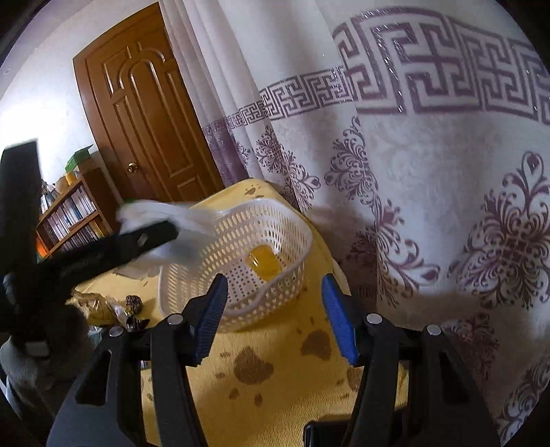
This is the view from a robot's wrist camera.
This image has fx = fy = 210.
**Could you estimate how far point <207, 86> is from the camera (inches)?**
32 in.

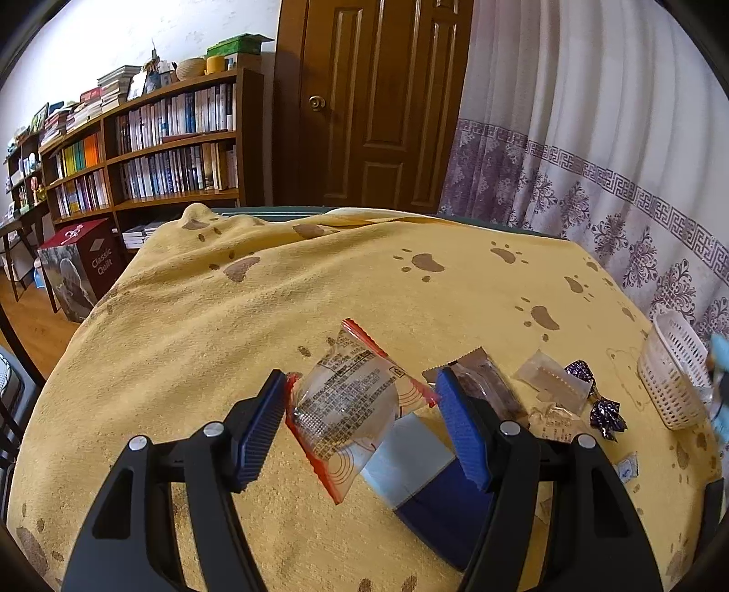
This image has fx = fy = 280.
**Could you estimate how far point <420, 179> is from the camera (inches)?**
48 in.

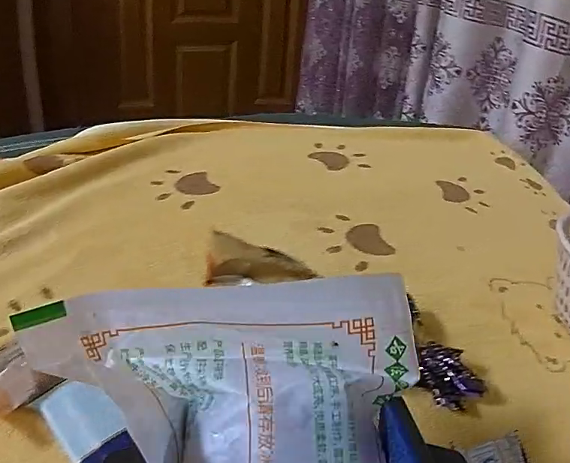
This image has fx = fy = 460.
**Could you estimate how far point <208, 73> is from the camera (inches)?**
53 in.

